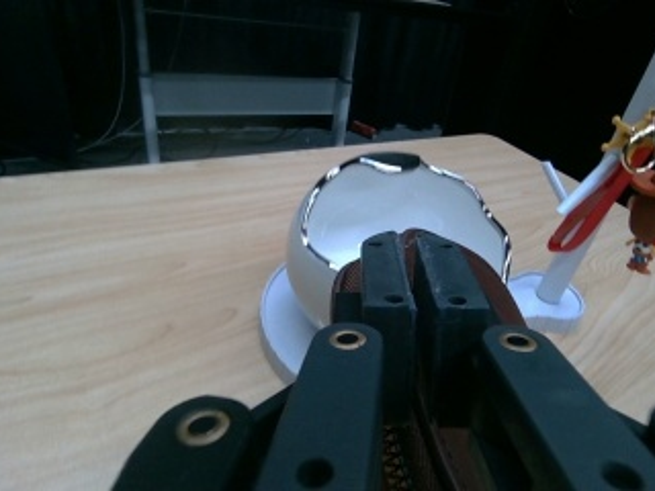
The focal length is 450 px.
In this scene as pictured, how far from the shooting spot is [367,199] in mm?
286

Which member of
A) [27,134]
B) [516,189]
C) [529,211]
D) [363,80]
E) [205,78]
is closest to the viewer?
[529,211]

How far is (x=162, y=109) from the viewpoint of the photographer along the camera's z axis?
1.651 metres

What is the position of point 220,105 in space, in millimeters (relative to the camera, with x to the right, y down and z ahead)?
(-407, -536, 1735)

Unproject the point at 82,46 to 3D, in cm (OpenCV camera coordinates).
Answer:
(-85.8, -70.4, 162.8)

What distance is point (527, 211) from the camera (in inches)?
19.66

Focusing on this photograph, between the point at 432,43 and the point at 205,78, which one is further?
the point at 432,43

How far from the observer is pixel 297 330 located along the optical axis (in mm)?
288

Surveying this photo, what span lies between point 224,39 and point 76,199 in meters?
1.504

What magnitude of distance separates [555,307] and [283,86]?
164.7cm

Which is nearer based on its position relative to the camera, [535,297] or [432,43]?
[535,297]

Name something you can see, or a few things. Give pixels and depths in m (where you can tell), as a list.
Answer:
- bowl [394,219]: 0.305 m
- pouch [498,295]

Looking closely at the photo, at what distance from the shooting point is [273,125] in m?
2.195

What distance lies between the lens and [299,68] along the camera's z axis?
1.880 metres

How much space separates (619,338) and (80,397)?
377 mm

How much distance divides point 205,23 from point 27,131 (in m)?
0.700

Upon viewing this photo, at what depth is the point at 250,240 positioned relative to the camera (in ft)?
1.276

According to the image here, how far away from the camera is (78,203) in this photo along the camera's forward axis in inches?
15.87
